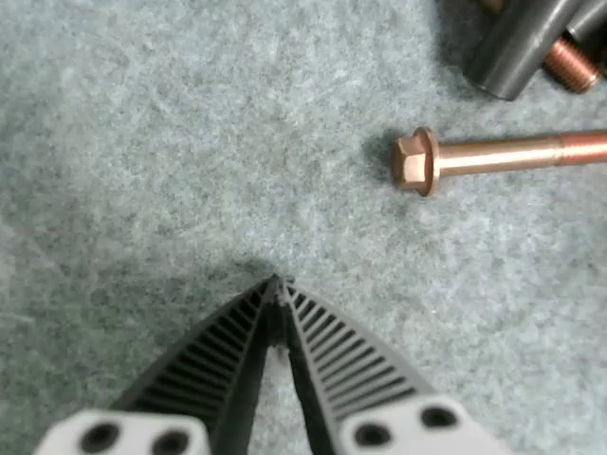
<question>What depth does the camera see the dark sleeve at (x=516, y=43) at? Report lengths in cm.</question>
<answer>Roughly 11.4 cm</answer>
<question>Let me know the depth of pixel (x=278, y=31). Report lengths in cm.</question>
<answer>Roughly 13.6 cm</answer>
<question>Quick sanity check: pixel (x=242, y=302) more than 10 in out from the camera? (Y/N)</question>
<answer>N</answer>
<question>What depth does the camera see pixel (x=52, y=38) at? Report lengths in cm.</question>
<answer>Roughly 14.0 cm</answer>
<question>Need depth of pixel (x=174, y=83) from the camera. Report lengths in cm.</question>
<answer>Roughly 13.7 cm</answer>
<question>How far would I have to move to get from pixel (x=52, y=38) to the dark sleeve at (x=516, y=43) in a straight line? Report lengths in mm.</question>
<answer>Roughly 142 mm</answer>
